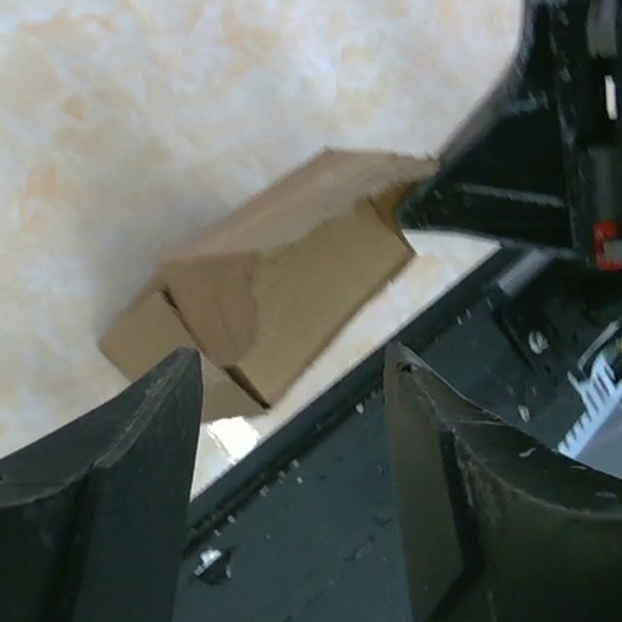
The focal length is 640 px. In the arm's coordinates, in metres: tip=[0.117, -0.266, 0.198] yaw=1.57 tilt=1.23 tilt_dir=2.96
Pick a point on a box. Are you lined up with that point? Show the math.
Box: at (242, 319)
Where the gripper would land, going straight down: (120, 425)
Offset right in the image ~ 0.009 m
Offset up in the image ~ 0.024 m
Image right, in the arm's axes = (cos(yaw), sin(yaw)) = (cos(1.57), sin(1.57)) = (0.001, 1.000)
Image up, in the arm's axes = (-sin(yaw), cos(yaw)) = (-1.000, 0.001)
Move = offset right * image right + offset up * image up = 0.009 * (0.001, 1.000) + 0.024 * (-1.000, 0.001) = (-0.024, 0.009) m
Goal = tip + move = (0.117, -0.266) + (-0.024, 0.009) = (0.093, -0.257) m
Distance to move = sqrt((-0.024)**2 + 0.009**2) = 0.026 m
Lined up (within 0.02 m)? 0.026 >= 0.02, so no
